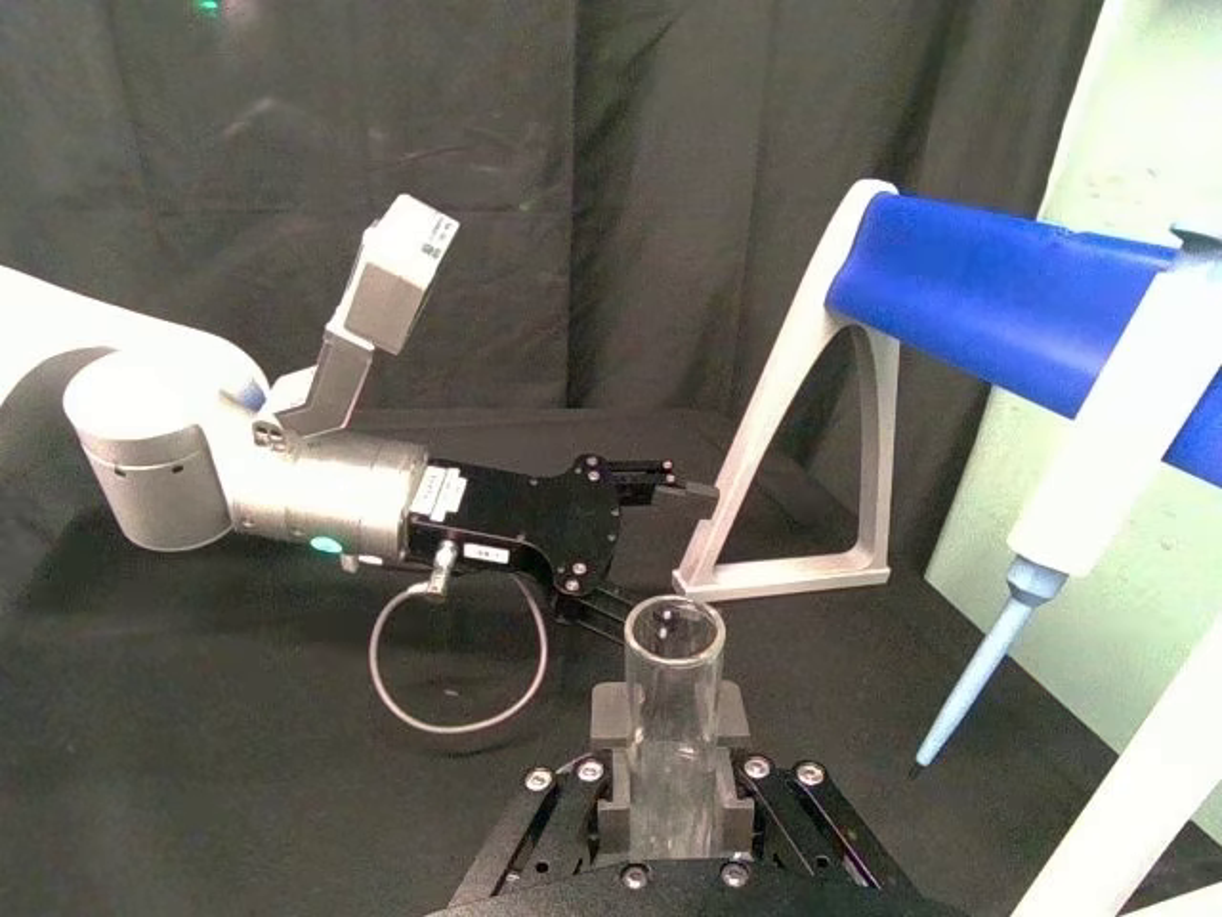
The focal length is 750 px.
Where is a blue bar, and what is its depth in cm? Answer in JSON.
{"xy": [1024, 304], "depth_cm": 32.1}
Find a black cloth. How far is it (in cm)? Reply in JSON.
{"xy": [205, 759], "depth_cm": 35.6}
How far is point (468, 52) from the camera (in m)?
0.661
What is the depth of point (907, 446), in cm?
90.1
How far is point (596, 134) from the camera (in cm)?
72.5
